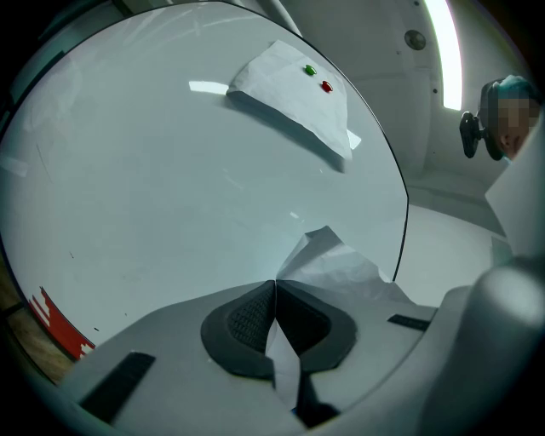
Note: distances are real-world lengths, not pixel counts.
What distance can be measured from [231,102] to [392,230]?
0.468 meters

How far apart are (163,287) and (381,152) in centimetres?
52.8

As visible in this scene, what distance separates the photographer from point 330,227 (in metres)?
0.168

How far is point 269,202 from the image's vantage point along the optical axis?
0.426 ft

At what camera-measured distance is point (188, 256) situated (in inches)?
3.75

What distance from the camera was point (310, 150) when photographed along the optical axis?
158 millimetres

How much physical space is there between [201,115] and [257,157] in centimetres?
7.5

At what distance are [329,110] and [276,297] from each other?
11.55 inches

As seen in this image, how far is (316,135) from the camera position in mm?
153

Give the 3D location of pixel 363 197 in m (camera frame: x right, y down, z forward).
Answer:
(0.170, -0.037, 0.215)

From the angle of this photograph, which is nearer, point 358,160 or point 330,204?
point 330,204

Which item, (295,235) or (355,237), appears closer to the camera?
(295,235)

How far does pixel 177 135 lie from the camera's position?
0.299 ft

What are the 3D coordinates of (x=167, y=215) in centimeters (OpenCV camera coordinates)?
(-8.8, -0.2, 8.9)

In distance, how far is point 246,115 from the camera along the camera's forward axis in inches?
4.76

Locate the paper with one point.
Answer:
[336, 263]

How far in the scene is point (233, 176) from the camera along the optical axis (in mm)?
115

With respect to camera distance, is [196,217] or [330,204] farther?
[330,204]
